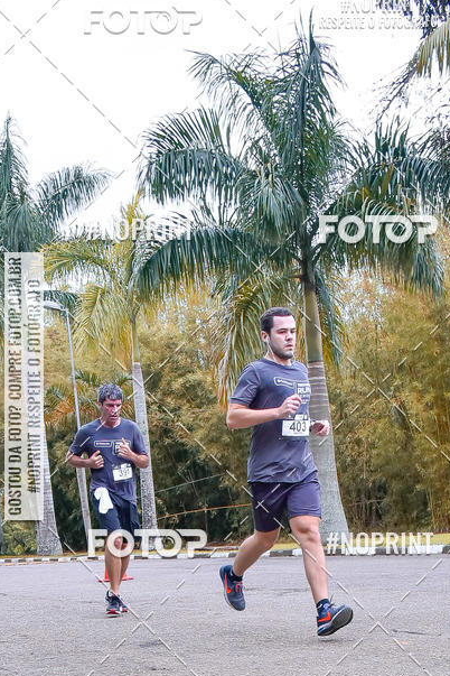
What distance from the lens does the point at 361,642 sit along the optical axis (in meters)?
5.43

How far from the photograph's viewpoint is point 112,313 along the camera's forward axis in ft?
73.0

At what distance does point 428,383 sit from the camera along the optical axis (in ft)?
69.6

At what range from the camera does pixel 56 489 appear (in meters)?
38.7

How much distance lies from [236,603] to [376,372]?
1689 centimetres

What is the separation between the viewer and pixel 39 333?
26.3 m

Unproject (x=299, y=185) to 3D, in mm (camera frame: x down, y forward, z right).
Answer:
(-2655, 17202, 1304)

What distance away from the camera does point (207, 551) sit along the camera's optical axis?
20959mm

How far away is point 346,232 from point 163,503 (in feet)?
58.9

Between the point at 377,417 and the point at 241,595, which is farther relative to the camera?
the point at 377,417

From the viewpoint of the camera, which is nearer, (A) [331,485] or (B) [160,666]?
(B) [160,666]

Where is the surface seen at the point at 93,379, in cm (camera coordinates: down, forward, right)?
(135, 3192, -427)

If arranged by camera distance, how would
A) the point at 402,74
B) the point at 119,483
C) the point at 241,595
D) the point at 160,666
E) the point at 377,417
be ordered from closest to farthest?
the point at 160,666 < the point at 241,595 < the point at 119,483 < the point at 402,74 < the point at 377,417

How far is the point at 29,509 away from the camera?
33166 millimetres

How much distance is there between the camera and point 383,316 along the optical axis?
22.8m

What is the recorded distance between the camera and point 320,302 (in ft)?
61.3

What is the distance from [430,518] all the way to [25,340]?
11.5 meters

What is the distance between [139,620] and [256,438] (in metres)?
2.01

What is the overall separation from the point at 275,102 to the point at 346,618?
13.3 meters

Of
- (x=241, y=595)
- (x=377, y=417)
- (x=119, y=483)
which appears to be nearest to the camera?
(x=241, y=595)

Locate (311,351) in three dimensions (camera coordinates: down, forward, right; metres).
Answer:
(0.24, 17.37, 1.55)

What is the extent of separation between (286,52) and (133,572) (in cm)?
932

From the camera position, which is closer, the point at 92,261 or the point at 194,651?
the point at 194,651
